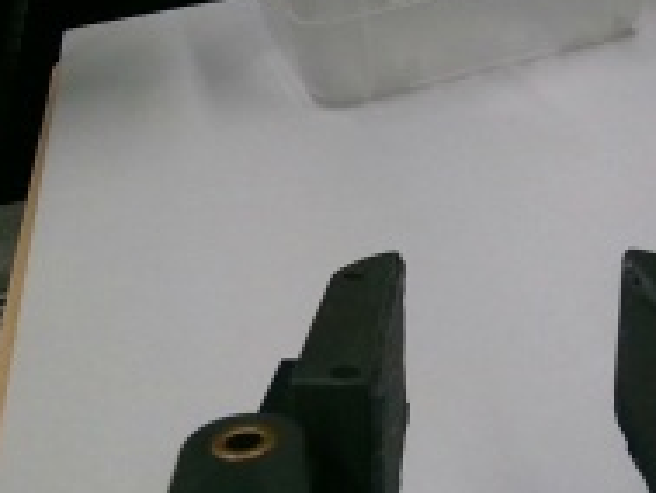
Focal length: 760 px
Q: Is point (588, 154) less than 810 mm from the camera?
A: Yes
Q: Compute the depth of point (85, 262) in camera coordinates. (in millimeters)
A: Its depth is about 337 mm.
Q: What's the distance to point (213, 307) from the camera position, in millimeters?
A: Estimated at 300 mm.
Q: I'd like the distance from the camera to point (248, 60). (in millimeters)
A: It's 489 mm away.
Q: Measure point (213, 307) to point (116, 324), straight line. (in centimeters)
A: About 3.6 cm.
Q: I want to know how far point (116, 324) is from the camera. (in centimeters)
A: Somewhere near 30.0 cm.
